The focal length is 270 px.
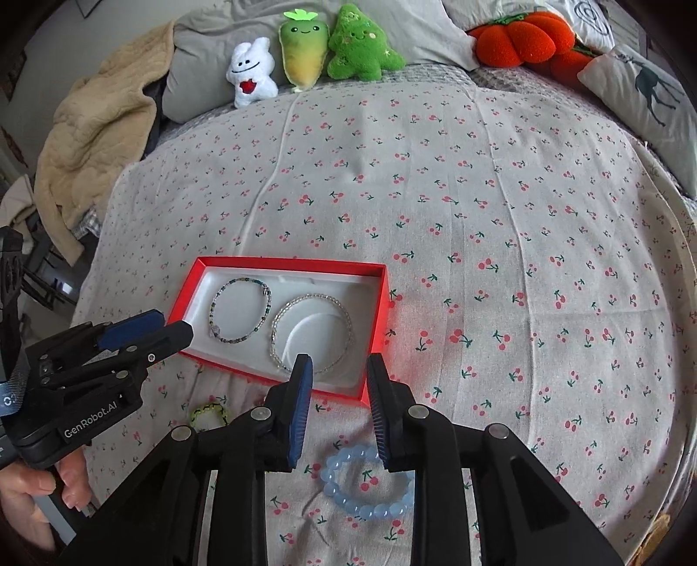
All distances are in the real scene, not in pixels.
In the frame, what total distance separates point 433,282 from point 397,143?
8.06 inches

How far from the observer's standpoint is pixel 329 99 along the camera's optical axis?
1.153 ft

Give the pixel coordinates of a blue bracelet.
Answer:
(349, 504)

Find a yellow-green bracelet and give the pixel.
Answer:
(208, 412)

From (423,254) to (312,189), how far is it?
150 millimetres

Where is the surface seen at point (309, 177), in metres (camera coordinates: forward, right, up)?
(0.316, -0.041, 0.148)

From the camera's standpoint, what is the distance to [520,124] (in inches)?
10.54

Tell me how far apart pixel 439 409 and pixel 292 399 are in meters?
0.13

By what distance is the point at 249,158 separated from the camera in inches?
14.57

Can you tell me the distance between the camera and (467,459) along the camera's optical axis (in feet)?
0.20

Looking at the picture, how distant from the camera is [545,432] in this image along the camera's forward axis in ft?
0.45

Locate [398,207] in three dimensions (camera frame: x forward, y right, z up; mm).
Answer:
(258, 58, 88)

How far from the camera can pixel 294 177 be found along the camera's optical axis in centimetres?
32.7

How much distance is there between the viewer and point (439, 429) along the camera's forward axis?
2.63 inches

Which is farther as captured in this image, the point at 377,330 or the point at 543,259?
the point at 543,259

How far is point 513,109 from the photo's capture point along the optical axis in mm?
278

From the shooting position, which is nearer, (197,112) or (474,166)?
(474,166)

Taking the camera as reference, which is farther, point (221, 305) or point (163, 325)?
point (221, 305)

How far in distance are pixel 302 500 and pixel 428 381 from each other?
135 millimetres
